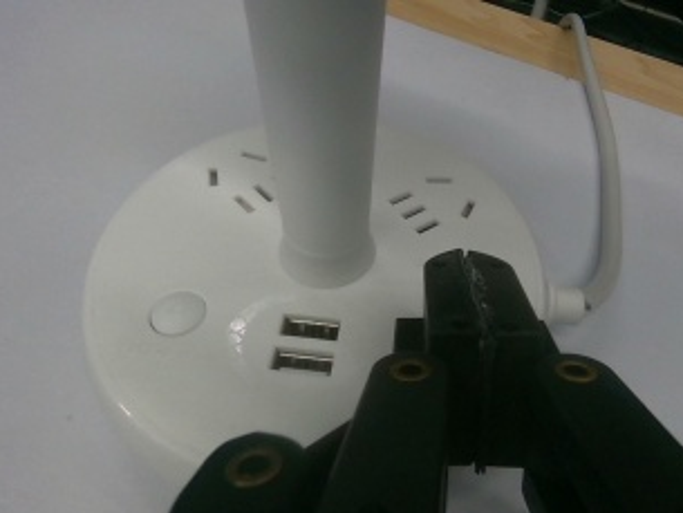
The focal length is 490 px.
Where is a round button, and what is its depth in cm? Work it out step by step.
Pixel: (178, 312)
Edges: (148, 313), (204, 313)
Size in pixels = 204 - 148 = 56 px
Physical size ≈ 1.3 cm
Distance from the camera = focal length · physical size / size in pixels = 490 · 1.3 / 56 = 11.4 cm
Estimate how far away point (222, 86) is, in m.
0.214
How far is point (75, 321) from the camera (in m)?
0.140
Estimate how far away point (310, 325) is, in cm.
11.4
